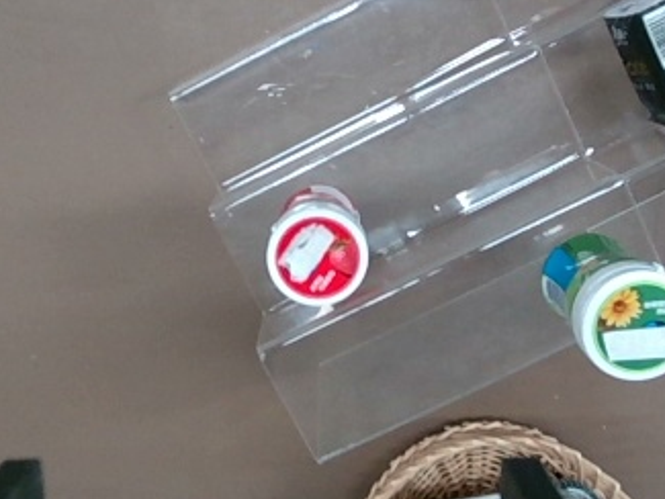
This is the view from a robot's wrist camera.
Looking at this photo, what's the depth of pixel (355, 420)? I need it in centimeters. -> Roughly 49.2 centimeters
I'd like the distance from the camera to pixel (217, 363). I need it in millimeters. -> Roughly 601 millimeters
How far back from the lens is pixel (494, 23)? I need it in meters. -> Roughly 0.536 meters
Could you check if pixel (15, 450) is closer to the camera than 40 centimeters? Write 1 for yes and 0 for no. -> 0
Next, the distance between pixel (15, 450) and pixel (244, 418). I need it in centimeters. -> Roughly 18.3 centimeters
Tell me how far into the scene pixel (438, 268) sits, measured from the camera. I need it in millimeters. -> Roughly 560 millimeters
